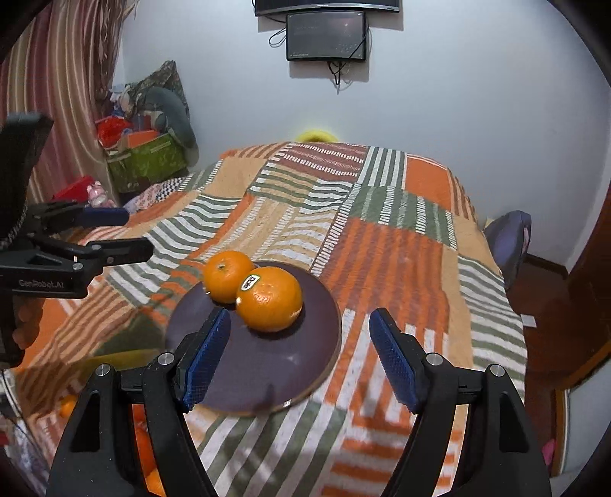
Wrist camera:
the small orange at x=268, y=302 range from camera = 8.4 in
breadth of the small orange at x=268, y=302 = 2.5 in
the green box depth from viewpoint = 44.7 in
